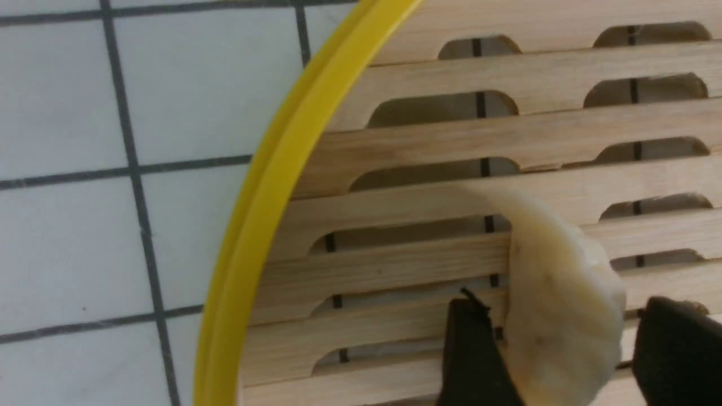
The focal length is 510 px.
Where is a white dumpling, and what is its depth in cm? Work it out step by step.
Location: (567, 295)
Endpoints: (509, 300), (623, 287)
Span in the image = √((623 - 509)² + (300 - 287)²) = 115 px
Real span ≈ 2.5 cm
Distance = focal length × real span / span in the image = 510 × 2.5 / 115 = 11.1 cm
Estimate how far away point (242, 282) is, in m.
0.080
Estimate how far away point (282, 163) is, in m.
0.080
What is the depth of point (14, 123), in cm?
12.9
